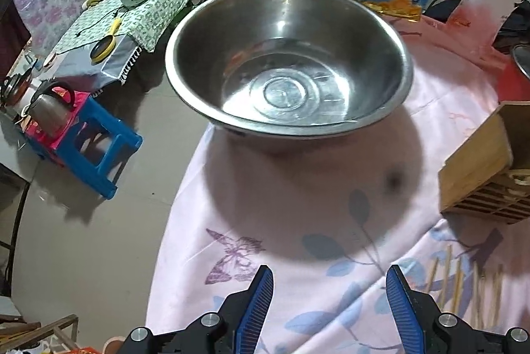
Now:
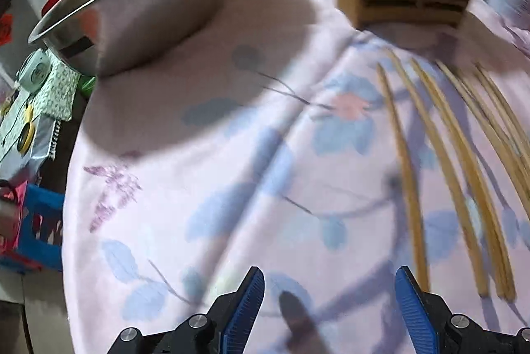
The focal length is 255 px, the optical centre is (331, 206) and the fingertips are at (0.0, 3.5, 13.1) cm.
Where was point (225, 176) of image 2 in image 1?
[320, 303]
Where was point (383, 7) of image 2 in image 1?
[465, 209]
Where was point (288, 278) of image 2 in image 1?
out of view
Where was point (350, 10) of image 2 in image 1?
[444, 200]
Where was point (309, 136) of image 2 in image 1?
[375, 298]
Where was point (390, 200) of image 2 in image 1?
[397, 347]
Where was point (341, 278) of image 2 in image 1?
out of view
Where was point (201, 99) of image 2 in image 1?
[318, 232]
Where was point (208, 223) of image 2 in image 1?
[301, 326]
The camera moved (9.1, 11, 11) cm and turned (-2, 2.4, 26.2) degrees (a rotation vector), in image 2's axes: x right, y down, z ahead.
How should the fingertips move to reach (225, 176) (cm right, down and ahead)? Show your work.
In image 1: (320, 303)
Lens distortion: too large to triangulate
Depth by eye ≈ 15.4 cm
Right of the camera ≈ -6.9 cm
Down from the camera ≈ -2.0 cm
From the fingertips = (right, down, depth) - fingertips = (-6.9, -2.0, 15.4) - (0.0, 3.5, 13.1) = (-6.9, -5.5, 2.3) cm
Would closing now pinch that exact spot? no
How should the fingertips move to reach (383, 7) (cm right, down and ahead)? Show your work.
In image 1: (465, 209)
Lens distortion: too large to triangulate
Depth by eye ≈ 18.4 cm
Right of the camera ≈ 5.0 cm
Down from the camera ≈ -19.0 cm
From the fingertips = (right, down, depth) - fingertips = (5.0, -19.0, 18.4) - (0.0, 3.5, 13.1) = (5.0, -22.5, 5.3) cm
Would closing now pinch that exact spot? no
